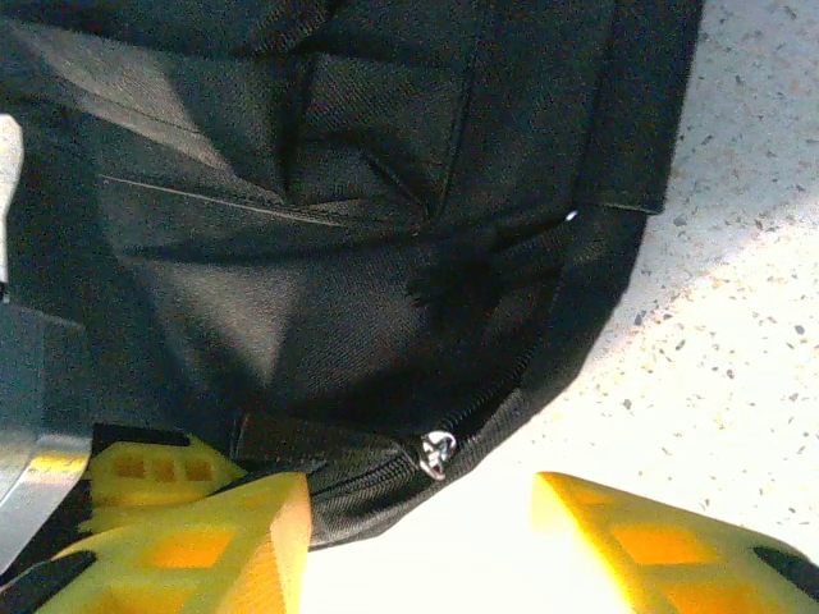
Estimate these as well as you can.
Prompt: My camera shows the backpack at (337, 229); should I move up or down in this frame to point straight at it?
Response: up

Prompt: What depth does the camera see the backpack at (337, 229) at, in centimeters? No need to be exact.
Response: ~16 centimeters

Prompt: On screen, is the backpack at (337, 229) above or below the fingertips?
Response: above

